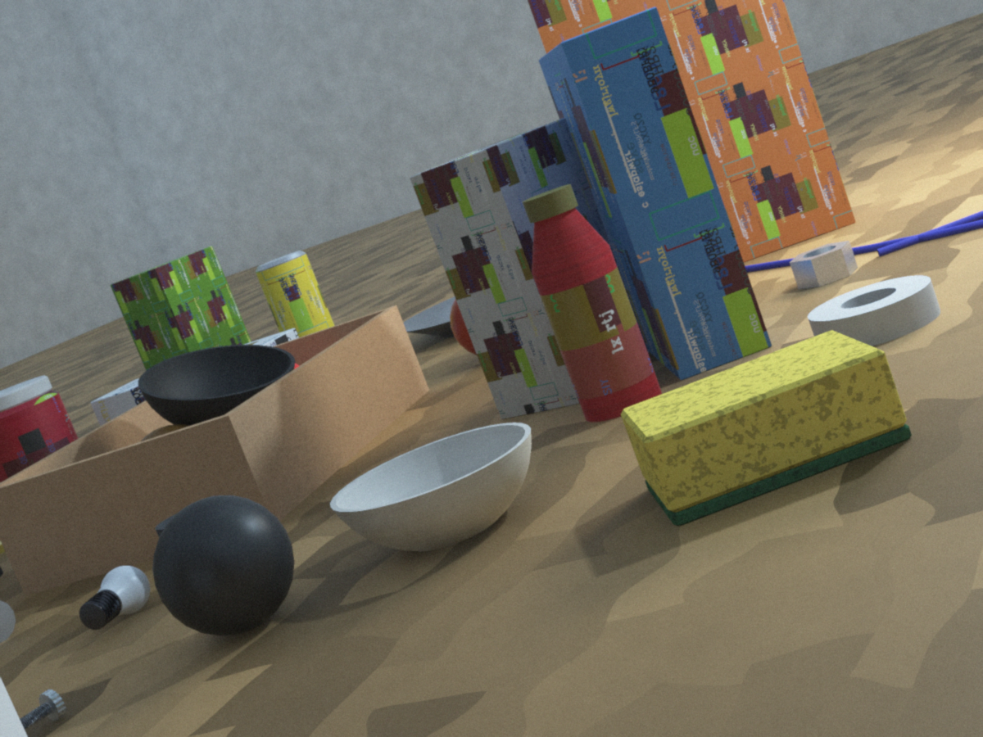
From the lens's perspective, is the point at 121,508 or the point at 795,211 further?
the point at 795,211

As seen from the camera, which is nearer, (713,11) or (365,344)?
(365,344)

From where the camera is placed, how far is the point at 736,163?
46.20 inches

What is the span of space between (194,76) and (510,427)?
14.902 ft

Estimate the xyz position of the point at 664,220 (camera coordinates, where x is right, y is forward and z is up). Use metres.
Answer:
(0.103, 0.832, 0.088)

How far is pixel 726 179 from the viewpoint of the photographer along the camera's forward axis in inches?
46.32

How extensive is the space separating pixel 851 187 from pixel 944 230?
42.6 centimetres

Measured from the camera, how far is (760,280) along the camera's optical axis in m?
1.079

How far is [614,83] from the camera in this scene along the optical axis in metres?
0.818

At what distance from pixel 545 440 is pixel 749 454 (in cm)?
25.5

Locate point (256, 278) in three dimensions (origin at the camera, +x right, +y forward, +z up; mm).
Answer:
(-699, 4162, 267)

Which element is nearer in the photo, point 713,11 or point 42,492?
point 42,492

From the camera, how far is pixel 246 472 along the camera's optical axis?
0.866m

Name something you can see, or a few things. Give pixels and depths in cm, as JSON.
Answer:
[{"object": "bowl", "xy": [211, 381], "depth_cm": 105.8}, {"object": "nut", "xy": [823, 264], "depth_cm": 96.8}]

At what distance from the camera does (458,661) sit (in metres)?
0.531

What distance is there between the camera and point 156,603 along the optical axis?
0.790m

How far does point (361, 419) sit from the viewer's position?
1.021 metres

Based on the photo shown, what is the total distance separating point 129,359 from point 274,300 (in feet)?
4.966
